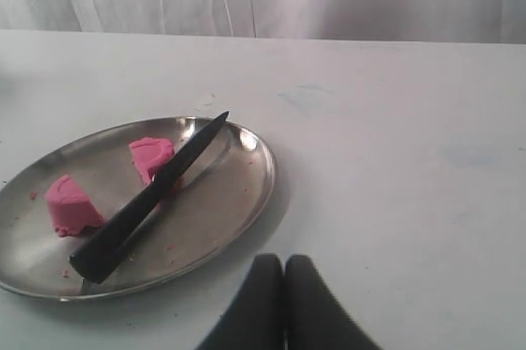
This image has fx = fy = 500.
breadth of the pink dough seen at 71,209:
1.3 inches
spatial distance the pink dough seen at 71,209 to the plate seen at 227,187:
5.1 inches
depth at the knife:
13.8 inches
